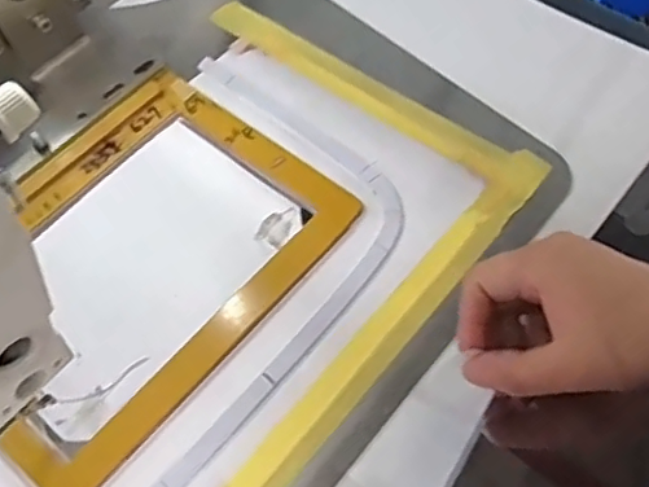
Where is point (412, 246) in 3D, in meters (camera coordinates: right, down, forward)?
(0.049, 0.002, 0.408)

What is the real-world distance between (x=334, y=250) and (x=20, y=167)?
7.50 inches

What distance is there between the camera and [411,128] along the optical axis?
0.450m

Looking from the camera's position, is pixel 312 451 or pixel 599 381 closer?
pixel 599 381

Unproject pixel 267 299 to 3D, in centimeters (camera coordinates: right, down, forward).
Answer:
(-3.0, 3.0, 39.9)

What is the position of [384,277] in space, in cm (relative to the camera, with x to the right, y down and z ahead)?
(3.3, 1.8, 40.1)

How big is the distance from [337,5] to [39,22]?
0.617 ft

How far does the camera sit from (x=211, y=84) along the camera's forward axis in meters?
0.481

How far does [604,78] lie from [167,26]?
0.979 feet

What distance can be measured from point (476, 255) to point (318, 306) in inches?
3.54

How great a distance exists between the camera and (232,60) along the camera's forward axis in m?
0.494

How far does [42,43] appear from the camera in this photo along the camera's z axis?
1.531 feet

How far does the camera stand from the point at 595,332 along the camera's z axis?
0.307 meters

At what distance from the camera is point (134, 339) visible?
1.309 feet

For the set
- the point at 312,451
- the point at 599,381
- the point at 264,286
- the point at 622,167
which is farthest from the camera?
the point at 622,167

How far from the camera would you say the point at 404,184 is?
0.431m

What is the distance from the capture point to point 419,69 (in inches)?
18.63

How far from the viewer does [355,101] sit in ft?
1.528

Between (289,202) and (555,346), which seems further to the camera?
(289,202)

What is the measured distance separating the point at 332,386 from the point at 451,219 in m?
0.116

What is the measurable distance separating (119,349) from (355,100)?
204 mm

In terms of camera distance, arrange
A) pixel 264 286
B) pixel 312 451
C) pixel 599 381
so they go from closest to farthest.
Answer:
pixel 599 381, pixel 312 451, pixel 264 286

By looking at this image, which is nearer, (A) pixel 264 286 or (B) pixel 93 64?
(A) pixel 264 286
